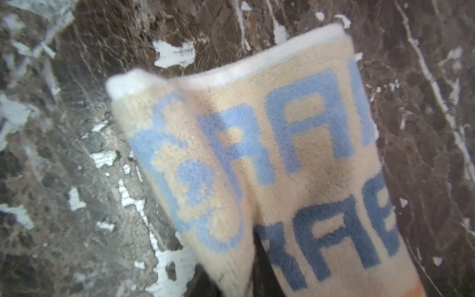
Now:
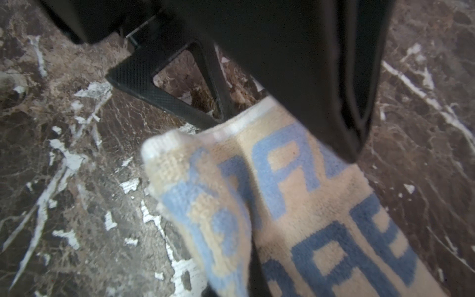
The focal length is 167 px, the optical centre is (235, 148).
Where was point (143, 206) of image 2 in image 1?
[122, 186]
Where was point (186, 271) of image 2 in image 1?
[172, 262]
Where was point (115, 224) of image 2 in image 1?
[83, 204]
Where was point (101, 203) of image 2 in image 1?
[62, 175]
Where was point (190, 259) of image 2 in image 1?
[177, 251]
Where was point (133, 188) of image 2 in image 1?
[109, 162]
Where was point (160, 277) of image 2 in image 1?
[141, 266]
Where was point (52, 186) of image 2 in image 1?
out of view
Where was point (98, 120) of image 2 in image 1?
[52, 56]
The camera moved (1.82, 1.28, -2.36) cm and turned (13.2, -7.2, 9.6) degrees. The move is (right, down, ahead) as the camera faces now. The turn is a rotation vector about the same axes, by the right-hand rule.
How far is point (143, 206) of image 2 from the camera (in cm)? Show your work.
Match in image 1: (122, 186)
Lens distortion: small
Corrected for the turn = (122, 186) rotated by (-13.2, 7.2, -9.6) degrees = (153, 242)
Parallax in y = 242 − 206 = 36 px
Pixels from centre = 242 − 148 = 94 px
Depth = (focal length × move down − pixels from centre × move ahead) ÷ parallax = (167 × 1.28 − 94 × (-2.36)) ÷ 36 = (213.76 − (-221.84)) ÷ 36 = 435.6 ÷ 36 = 12.1 cm
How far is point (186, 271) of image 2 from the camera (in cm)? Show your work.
Match in image 1: (172, 262)
Lens distortion: small, but non-square pixels can throw off triangulation
Estimated depth ≈ 10.5 cm
